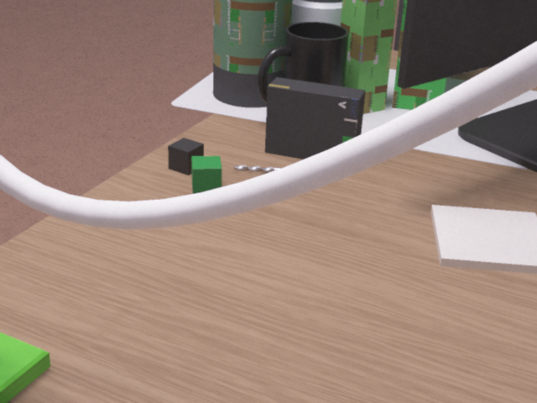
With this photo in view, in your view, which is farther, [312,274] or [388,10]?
[388,10]

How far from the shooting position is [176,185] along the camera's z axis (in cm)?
75.0

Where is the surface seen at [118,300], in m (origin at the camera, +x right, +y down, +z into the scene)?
(-0.107, 0.071, 0.587)

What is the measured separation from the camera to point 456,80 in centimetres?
103.8

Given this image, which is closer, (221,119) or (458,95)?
(458,95)

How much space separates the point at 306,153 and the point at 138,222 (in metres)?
0.436

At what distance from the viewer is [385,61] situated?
35.62 inches

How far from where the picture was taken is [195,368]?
0.525 m

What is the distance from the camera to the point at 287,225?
0.693 m

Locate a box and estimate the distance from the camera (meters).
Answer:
(310,117), 0.788 meters

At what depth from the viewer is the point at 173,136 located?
2.763 m

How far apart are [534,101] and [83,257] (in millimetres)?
575

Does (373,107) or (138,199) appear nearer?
(138,199)

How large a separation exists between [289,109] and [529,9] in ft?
0.771

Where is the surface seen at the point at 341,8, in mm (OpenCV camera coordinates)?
(80, -211, 897)

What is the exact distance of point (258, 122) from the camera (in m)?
0.892

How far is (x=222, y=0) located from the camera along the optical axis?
884 mm

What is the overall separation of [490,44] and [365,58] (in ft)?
0.641
